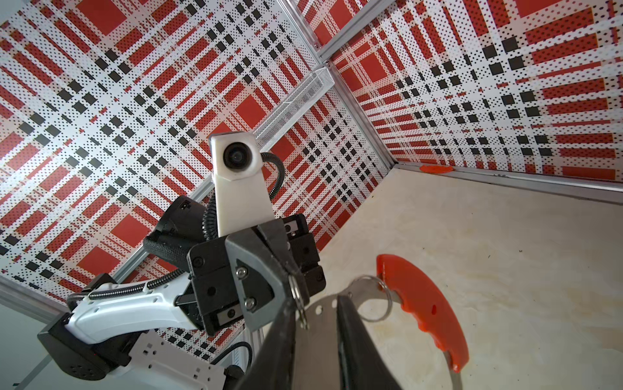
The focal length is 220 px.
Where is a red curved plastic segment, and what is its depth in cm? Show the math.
Position in the image: (425, 302)
Edges: (383, 254), (468, 356)
Apparent size = sqrt((468 - 383)**2 + (356 - 254)**2) = 133 px
Physical size ~ 8.2 cm
Distance from the camera = focal length * physical size / apparent size = 220 * 8.2 / 133 = 13.6 cm
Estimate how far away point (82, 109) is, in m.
0.549
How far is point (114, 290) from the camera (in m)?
0.320
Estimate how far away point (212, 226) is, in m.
0.196
